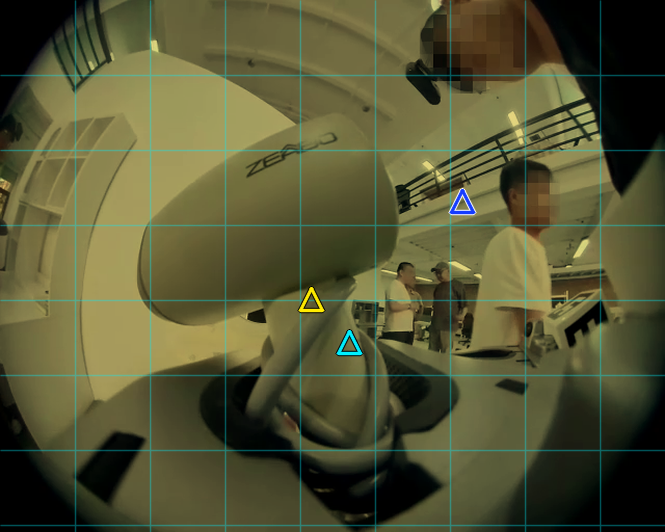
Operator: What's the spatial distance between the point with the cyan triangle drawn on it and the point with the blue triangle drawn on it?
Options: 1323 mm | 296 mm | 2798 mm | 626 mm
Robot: 2798 mm
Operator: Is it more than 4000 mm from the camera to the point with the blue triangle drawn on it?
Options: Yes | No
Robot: No
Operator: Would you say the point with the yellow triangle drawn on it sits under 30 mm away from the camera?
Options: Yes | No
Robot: No
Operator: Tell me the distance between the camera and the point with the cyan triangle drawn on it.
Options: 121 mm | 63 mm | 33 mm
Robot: 63 mm
